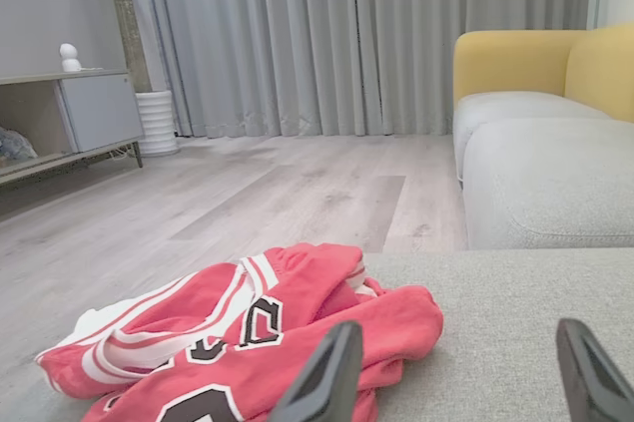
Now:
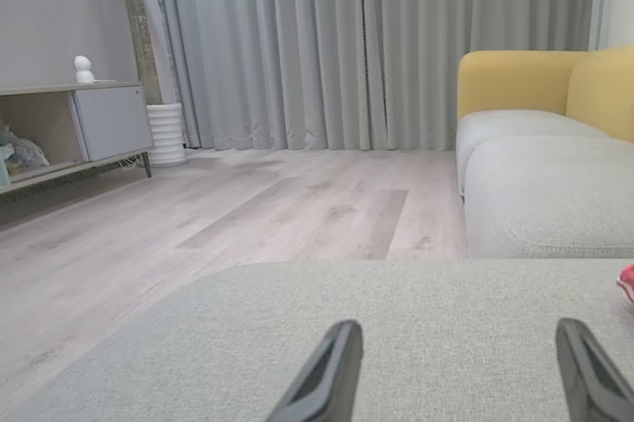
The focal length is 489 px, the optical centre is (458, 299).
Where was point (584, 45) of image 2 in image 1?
[582, 23]
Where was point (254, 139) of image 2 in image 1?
[246, 126]
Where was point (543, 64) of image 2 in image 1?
[541, 44]
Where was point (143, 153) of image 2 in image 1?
[133, 142]
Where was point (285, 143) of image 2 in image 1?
[278, 129]
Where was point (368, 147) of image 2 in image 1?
[364, 132]
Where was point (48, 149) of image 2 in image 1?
[35, 140]
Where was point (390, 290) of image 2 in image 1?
[389, 288]
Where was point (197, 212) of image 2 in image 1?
[189, 203]
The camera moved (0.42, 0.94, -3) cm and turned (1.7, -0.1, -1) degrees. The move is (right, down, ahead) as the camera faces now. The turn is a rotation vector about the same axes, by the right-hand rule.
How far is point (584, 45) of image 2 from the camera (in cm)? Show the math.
In image 1: (582, 23)
Lens distortion: small
With the camera's turn undone = (582, 23) rotated by (-1.7, 0.1, 1) degrees = (586, 44)
Shift in x = 586 - 584 = 2 px, too small to triangulate
Depth by eye ≈ 348.7 cm
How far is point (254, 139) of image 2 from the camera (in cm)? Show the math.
In image 1: (246, 126)
Lens distortion: small
With the camera's turn undone = (246, 126) rotated by (-1.7, 0.1, 1) degrees = (252, 139)
Shift in x = 252 - 254 = -2 px, too small to triangulate
Depth by eye ≈ 366.7 cm
